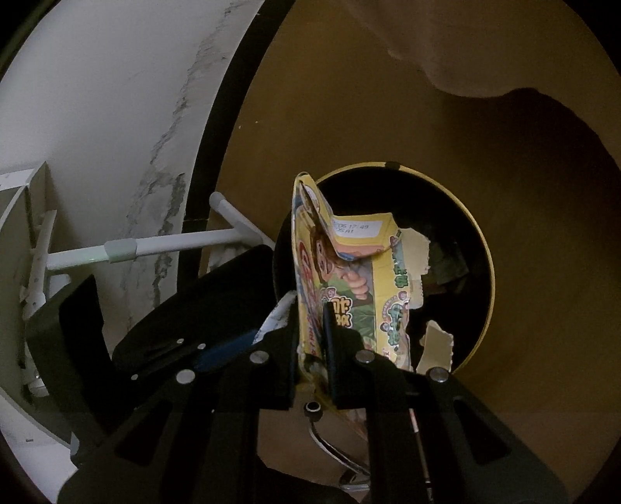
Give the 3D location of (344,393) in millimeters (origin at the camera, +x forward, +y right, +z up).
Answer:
(70, 12, -46)

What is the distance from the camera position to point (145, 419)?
0.152 ft

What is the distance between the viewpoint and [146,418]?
4.7cm

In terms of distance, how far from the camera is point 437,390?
0.202 ft

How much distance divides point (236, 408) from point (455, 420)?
0.217ft

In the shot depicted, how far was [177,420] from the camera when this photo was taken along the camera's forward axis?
4.9 centimetres

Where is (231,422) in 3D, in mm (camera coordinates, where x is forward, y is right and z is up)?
(52, -21, -46)

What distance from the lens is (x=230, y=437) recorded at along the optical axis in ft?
0.15

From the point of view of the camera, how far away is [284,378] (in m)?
0.08

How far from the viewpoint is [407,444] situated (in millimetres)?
43

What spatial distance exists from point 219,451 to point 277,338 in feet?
0.19

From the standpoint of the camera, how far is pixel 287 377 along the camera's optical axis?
0.08 m
